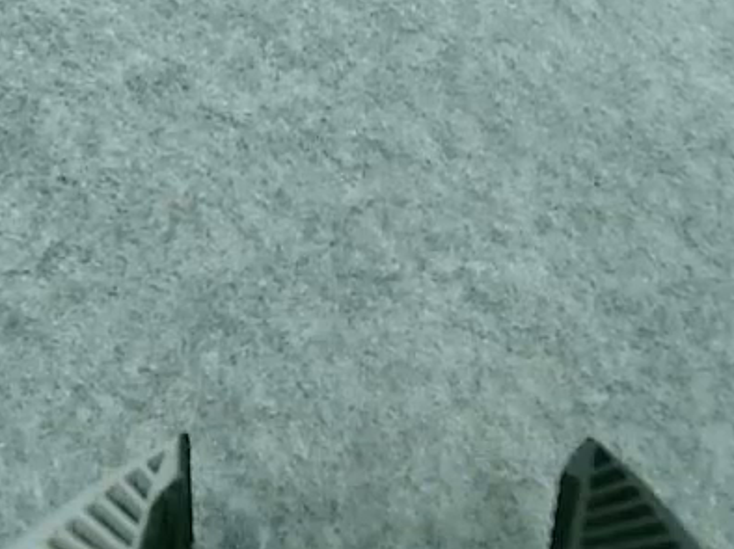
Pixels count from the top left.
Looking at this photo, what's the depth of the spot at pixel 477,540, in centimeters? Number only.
18.9
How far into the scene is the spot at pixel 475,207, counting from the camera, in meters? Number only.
0.233
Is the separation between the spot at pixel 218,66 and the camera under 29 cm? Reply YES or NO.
YES
